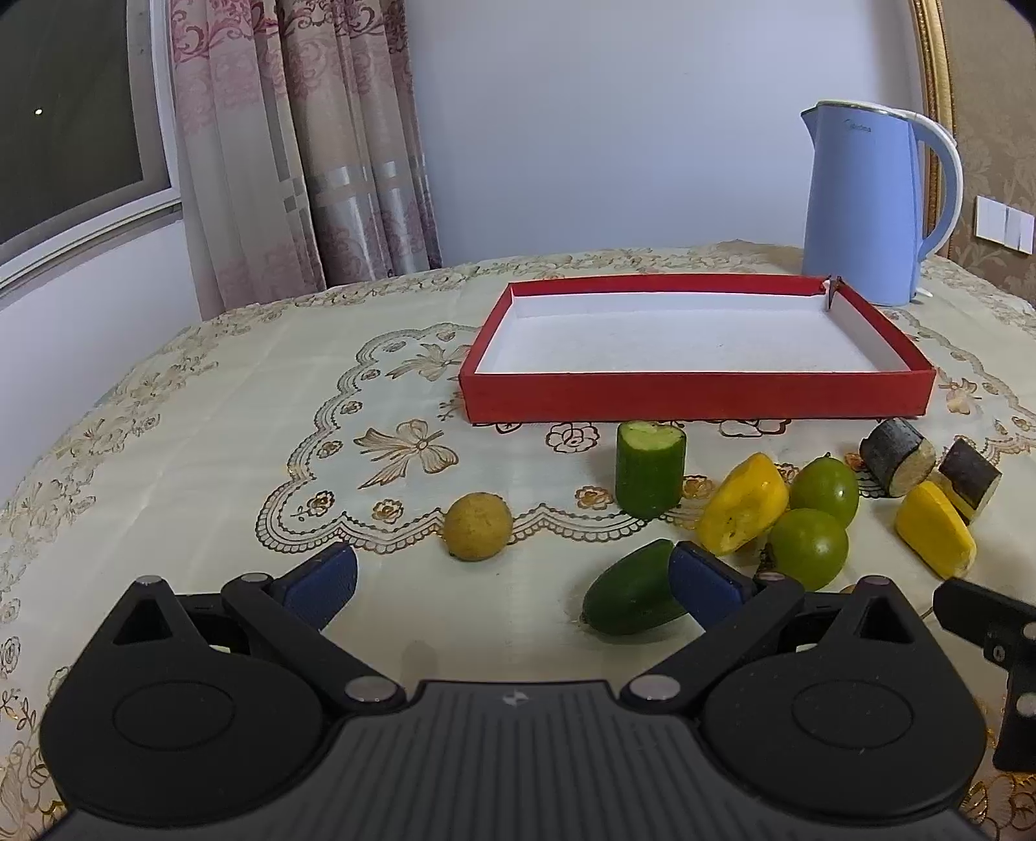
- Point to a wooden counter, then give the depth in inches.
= Not in this picture
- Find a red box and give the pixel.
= (693, 394)
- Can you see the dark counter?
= No
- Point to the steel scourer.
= No steel scourer visible
